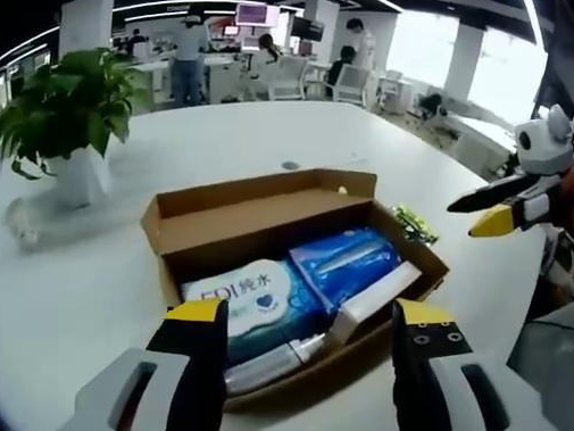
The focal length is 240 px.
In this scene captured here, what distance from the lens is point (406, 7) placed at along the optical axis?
3533 millimetres

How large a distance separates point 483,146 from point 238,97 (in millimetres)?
2987

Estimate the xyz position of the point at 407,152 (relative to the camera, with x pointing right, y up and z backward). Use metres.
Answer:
(0.414, 0.214, -0.741)

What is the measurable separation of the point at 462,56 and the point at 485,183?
16.015ft

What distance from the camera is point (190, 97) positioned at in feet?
7.77

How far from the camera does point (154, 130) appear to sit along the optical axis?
67.6 centimetres

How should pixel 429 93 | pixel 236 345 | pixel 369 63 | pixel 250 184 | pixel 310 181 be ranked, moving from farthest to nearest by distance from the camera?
pixel 429 93
pixel 369 63
pixel 310 181
pixel 250 184
pixel 236 345

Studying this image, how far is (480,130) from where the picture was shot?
5.564 feet

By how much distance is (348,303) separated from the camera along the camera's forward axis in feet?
0.76

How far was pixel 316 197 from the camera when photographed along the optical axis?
0.39 m

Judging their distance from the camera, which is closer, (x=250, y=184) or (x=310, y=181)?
(x=250, y=184)

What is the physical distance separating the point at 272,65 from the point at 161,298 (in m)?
2.67

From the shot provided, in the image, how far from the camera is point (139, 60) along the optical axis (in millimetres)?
3431

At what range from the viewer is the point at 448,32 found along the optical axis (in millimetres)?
3119

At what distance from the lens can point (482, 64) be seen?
2847mm

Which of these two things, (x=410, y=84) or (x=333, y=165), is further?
(x=410, y=84)

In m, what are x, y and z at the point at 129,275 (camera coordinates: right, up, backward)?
(-0.228, -0.089, -0.286)

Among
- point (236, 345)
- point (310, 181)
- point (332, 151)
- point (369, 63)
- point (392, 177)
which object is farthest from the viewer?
point (369, 63)

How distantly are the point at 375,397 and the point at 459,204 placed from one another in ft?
0.84

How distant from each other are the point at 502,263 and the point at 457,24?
567.0cm

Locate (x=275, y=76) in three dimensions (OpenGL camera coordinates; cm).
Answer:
(-14.6, 150.3, -232.6)

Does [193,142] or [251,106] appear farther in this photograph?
[251,106]

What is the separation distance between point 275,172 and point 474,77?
5246 mm
